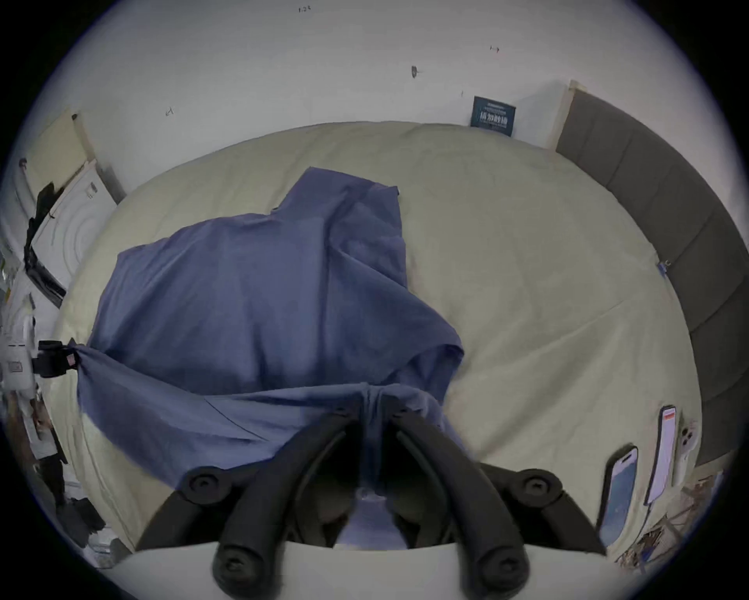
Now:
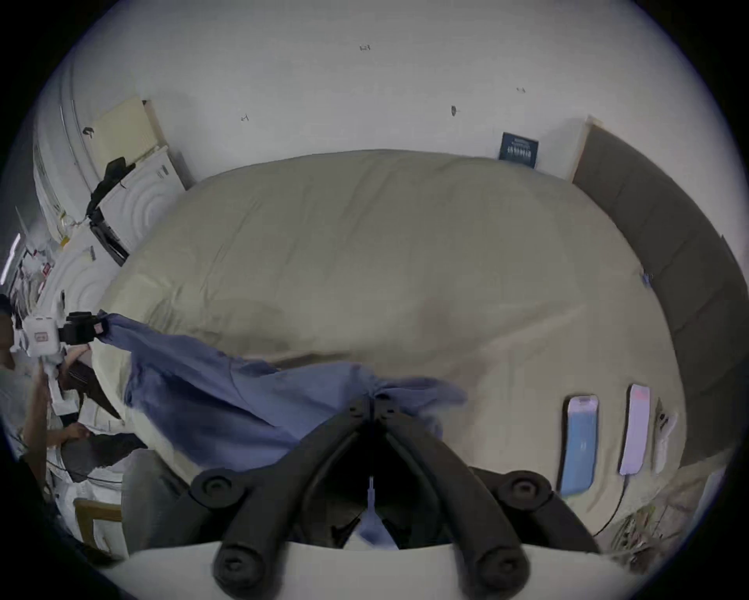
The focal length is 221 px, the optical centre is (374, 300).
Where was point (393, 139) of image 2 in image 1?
[341, 110]
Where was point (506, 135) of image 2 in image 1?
[477, 99]
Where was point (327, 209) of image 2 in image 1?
[246, 207]
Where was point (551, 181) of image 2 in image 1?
[537, 150]
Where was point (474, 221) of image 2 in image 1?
[466, 202]
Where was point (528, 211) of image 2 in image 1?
[528, 185]
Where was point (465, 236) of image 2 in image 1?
[459, 227]
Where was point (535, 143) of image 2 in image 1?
[512, 108]
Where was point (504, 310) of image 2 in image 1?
[539, 354]
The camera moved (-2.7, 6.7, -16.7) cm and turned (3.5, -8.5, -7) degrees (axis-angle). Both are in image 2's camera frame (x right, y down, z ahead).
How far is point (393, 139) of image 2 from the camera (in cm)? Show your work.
Same point in image 1: (341, 110)
Lens distortion: too large to triangulate
Depth by eye ≈ 79.2 cm
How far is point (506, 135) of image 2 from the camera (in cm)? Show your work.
Same point in image 1: (477, 99)
Lens distortion: too large to triangulate
Depth by eye ≈ 65.5 cm
